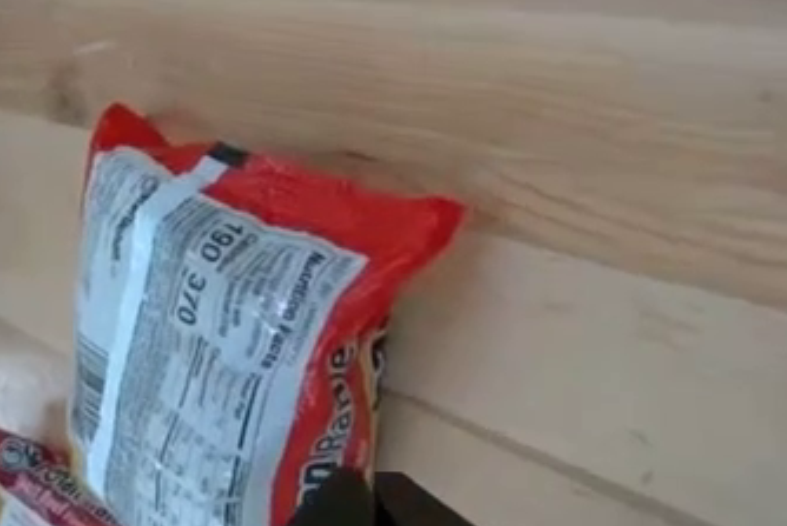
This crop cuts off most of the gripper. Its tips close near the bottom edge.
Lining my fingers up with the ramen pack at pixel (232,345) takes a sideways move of 26 millimetres left.
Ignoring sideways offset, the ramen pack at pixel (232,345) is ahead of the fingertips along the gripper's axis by 66 millimetres.
